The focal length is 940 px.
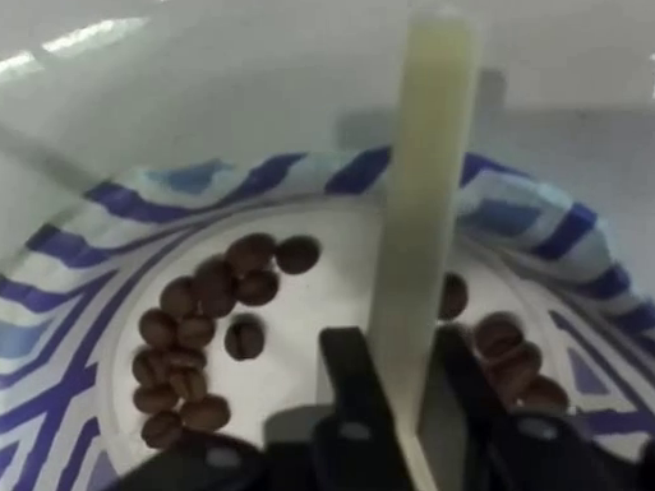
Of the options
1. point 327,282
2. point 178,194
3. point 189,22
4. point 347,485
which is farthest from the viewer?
point 327,282

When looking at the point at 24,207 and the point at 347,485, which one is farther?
the point at 24,207

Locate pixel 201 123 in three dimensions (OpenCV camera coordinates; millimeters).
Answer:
(-26, -25, 189)

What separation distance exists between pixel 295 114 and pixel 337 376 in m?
0.06

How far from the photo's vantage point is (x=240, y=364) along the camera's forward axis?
21.2 cm

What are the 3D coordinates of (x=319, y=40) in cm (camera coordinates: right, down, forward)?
(-0.2, -3.9, 18.0)

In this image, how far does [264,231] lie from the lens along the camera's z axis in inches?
7.63

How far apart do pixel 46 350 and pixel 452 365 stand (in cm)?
7.9

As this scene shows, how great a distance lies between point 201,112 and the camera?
0.615 feet

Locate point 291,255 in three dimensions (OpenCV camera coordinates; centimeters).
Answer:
(-0.8, 0.2, 19.7)

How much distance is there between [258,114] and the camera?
18.7cm

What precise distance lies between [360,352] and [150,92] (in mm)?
70

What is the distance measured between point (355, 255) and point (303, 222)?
0.53 inches

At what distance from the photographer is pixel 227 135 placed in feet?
0.62

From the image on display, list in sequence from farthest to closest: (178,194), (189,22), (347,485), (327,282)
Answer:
1. (327,282)
2. (189,22)
3. (178,194)
4. (347,485)

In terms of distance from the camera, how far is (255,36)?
0.18 metres

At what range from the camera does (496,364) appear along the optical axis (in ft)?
0.67

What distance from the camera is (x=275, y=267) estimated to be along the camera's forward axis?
199 mm

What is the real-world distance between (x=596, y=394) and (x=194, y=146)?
9.6 centimetres

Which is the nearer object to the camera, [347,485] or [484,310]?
[347,485]

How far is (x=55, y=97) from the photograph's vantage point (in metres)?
0.19

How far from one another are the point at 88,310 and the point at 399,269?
64 mm

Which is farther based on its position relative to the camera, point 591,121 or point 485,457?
point 591,121
